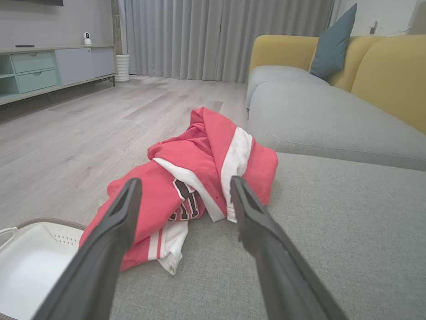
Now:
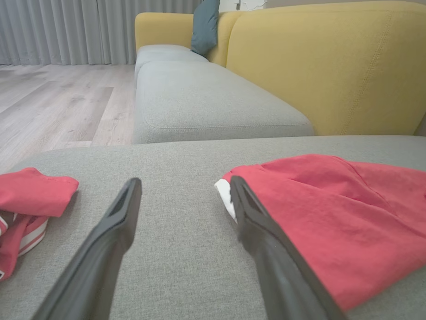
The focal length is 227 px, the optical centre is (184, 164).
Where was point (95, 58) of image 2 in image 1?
[208, 74]
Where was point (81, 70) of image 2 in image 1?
[195, 84]
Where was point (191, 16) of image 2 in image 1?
[315, 39]
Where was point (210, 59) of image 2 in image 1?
[332, 82]
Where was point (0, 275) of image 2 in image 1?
[197, 213]
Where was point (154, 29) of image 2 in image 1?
[272, 51]
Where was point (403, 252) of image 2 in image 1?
out of view
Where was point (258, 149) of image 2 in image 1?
[403, 176]
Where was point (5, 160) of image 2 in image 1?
[135, 149]
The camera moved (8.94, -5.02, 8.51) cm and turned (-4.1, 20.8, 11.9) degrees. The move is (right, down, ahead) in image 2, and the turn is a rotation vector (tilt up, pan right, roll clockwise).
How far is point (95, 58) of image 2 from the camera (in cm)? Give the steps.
Match in image 1: (208, 74)
Lens distortion: small
Corrected for the turn = (208, 74) rotated by (4.1, -20.8, -11.9) degrees = (101, 56)
Parallax in x = 101 - 95 = 6 px, too small to triangulate
Estimated depth ≈ 336.9 cm
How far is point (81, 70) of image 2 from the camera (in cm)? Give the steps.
Match in image 1: (195, 84)
Lens distortion: small
Corrected for the turn = (195, 84) rotated by (4.1, -20.8, -11.9) degrees = (89, 68)
Parallax in x = 89 - 81 = 8 px, too small to triangulate
Estimated depth ≈ 300.4 cm
